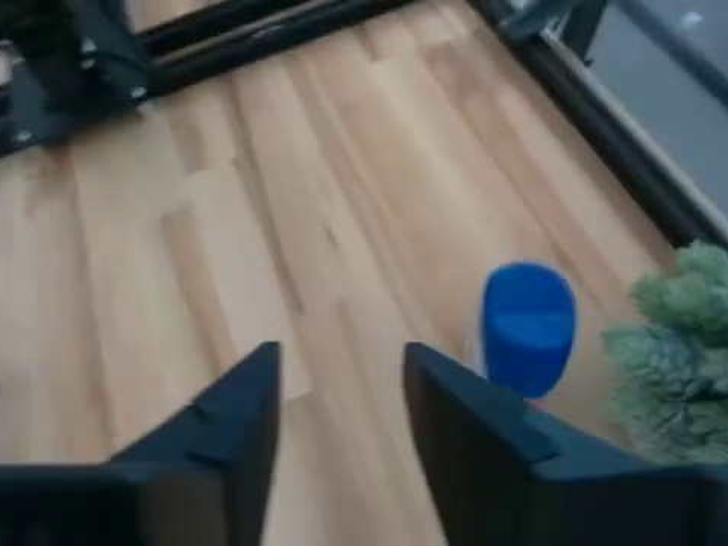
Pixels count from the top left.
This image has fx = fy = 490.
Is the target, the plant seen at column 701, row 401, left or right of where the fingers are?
Right, as far as I can tell.
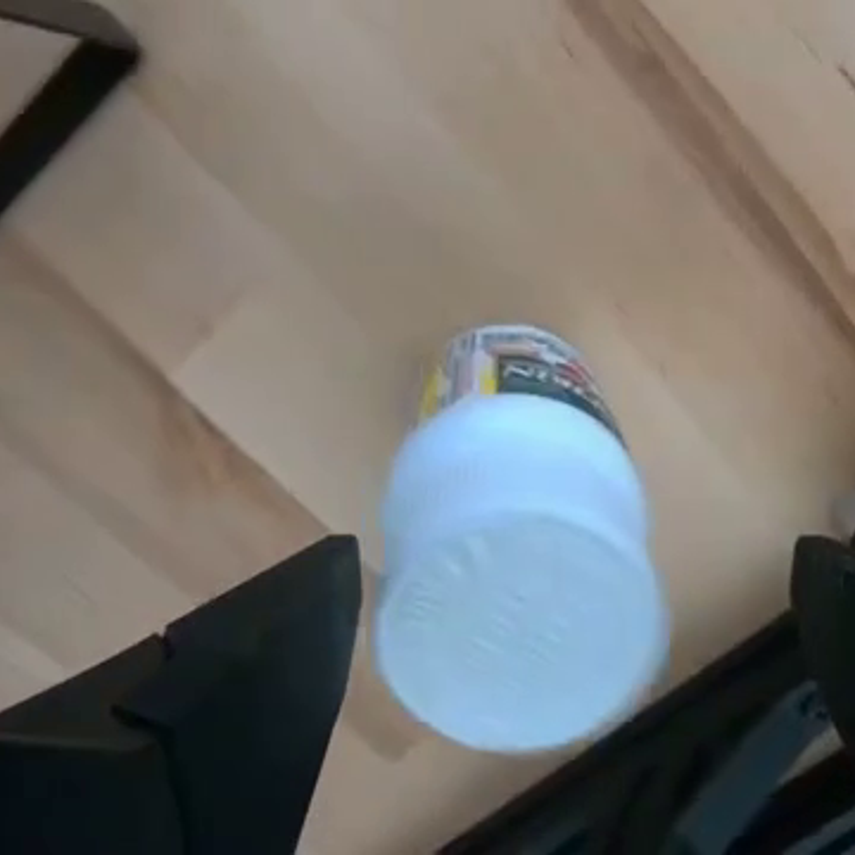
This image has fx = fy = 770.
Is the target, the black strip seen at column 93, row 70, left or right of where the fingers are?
Left, as far as I can tell.
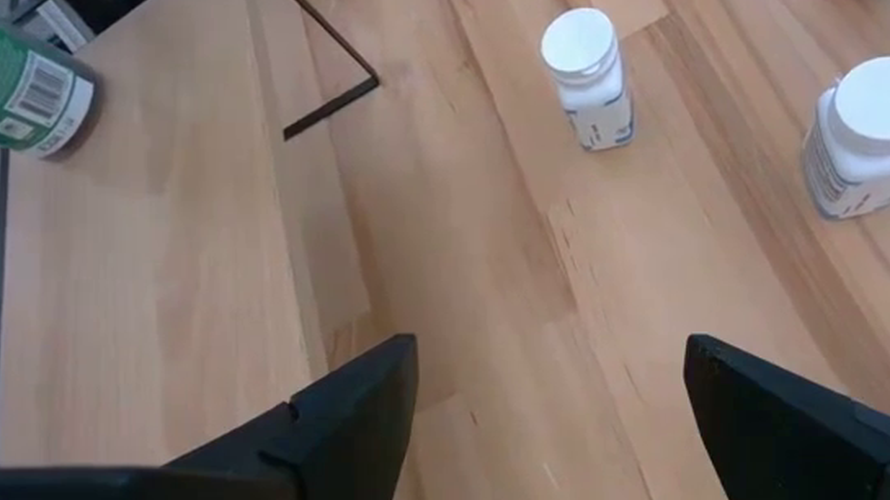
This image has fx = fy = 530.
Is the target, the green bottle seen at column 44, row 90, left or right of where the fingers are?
Left, as far as I can tell.
